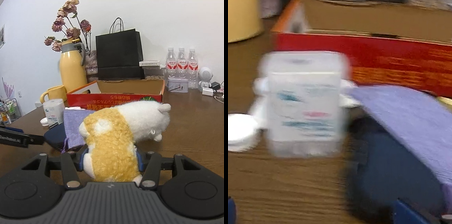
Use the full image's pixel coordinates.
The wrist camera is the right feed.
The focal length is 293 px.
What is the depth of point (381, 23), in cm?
50.4
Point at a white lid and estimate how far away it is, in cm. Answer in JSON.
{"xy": [235, 131], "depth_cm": 25.3}
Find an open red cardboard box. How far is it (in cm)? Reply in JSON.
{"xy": [394, 52], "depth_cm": 31.1}
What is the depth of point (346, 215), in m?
0.203
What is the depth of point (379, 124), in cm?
22.8
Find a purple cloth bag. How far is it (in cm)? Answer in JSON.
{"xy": [429, 131], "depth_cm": 22.5}
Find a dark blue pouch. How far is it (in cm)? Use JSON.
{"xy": [390, 179], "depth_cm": 18.6}
